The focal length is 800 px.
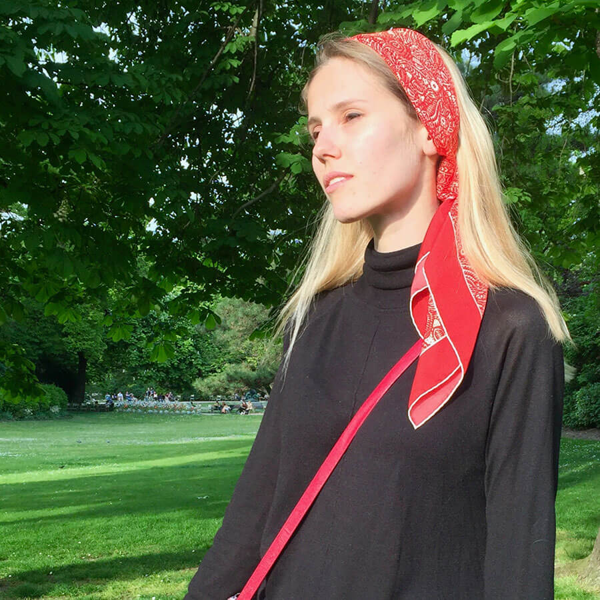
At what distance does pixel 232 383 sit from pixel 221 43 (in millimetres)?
46775

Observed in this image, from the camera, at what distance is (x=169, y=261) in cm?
843

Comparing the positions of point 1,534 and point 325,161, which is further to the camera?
point 1,534

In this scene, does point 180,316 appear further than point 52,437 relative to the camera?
No

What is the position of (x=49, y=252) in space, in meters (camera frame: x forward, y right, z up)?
(5.99, -1.88, 0.36)

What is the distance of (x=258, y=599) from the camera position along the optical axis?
1718 mm

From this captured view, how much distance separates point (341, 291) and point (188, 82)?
21.7ft

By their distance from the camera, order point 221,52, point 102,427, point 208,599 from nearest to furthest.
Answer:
point 208,599 → point 221,52 → point 102,427

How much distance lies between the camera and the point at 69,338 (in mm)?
48750

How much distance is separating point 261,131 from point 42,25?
11.8 feet

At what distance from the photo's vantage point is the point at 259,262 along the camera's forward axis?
848cm

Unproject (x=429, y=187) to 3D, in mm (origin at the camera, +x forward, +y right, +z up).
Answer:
(1772, 286, 249)

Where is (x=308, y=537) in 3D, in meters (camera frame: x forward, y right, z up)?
(1.63, 0.02, -0.49)

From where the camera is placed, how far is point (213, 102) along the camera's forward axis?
857cm

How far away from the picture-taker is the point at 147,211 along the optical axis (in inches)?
276

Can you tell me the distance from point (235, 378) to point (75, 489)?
36.7 metres

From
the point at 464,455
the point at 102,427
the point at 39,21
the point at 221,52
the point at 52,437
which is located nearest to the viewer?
the point at 464,455

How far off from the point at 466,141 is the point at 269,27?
795 cm

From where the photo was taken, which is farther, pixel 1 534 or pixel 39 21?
pixel 1 534

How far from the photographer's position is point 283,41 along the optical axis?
29.2 ft

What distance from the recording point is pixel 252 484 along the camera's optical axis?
181 centimetres

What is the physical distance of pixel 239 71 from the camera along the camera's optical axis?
8492 mm

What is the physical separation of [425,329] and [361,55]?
638 millimetres
